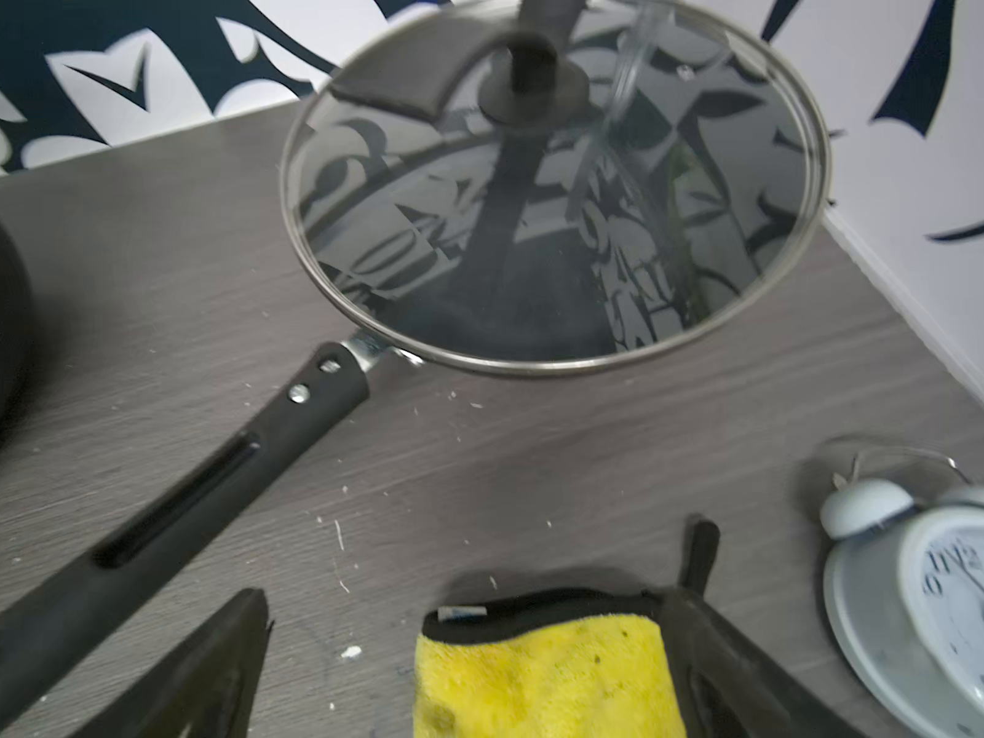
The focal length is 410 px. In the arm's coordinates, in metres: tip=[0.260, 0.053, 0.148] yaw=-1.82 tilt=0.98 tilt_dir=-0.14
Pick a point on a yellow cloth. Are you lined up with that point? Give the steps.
Yellow cloth: at (545, 678)
Going straight down, the gripper lands at: (514, 612)
Offset right in the image: about 0.013 m
Offset up in the image: about -0.024 m
Image right, in the arm's axes = (cos(yaw), sin(yaw)) = (cos(-1.82), sin(-1.82)) = (-0.247, -0.969)
Image up, in the arm's axes = (-sin(yaw), cos(yaw)) = (0.969, -0.247)
Move = offset right * image right + offset up * image up = 0.013 * (-0.247, -0.969) + (-0.024) * (0.969, -0.247) = (-0.026, -0.007) m
Goal = tip + move = (0.260, 0.053) + (-0.026, -0.007) = (0.234, 0.046) m
Distance to move = sqrt((-0.026)^2 + (-0.007)^2) = 0.027 m
Lined up (within 0.02 m)? 0.027 >= 0.02, so no
